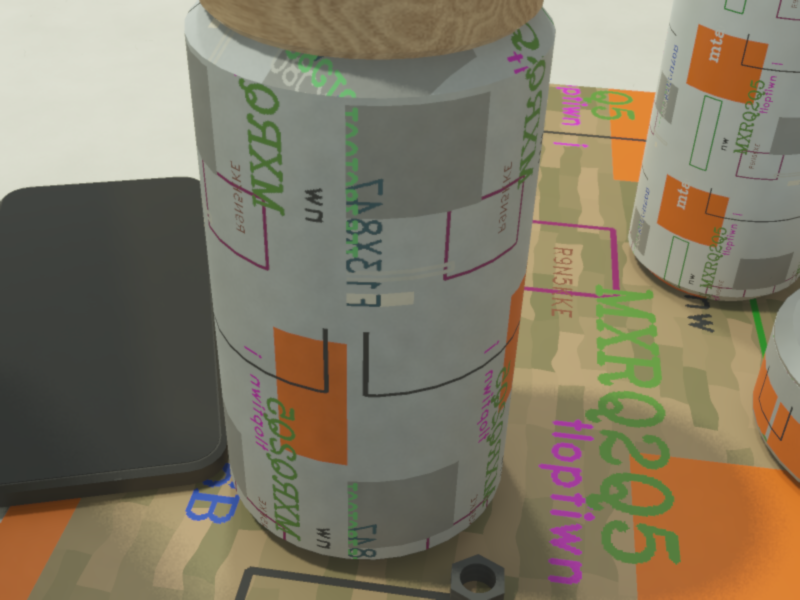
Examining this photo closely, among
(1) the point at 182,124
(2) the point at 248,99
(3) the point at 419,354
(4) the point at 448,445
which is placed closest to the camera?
(2) the point at 248,99

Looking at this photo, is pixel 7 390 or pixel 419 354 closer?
pixel 419 354

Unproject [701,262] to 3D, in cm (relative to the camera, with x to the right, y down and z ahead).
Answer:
(10.1, -1.3, 33.6)

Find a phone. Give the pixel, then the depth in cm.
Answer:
(106, 341), 30.9 cm

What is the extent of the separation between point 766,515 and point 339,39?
0.180 meters

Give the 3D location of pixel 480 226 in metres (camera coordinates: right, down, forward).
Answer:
(0.016, -0.015, 0.199)

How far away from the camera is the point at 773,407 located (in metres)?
0.281

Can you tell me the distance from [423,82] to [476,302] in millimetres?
53

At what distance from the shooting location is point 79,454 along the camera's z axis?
0.270 meters

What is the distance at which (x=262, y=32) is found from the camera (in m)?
0.176

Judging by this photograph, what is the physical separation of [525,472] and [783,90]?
0.447 ft

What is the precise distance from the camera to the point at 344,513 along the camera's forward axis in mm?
238

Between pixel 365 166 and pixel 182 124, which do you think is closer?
pixel 365 166

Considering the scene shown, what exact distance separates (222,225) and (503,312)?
64 millimetres

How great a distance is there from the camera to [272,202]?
0.630 feet

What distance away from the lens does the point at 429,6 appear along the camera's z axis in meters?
0.169

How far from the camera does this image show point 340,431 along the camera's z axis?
0.728 ft

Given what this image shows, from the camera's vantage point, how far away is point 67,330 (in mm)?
313
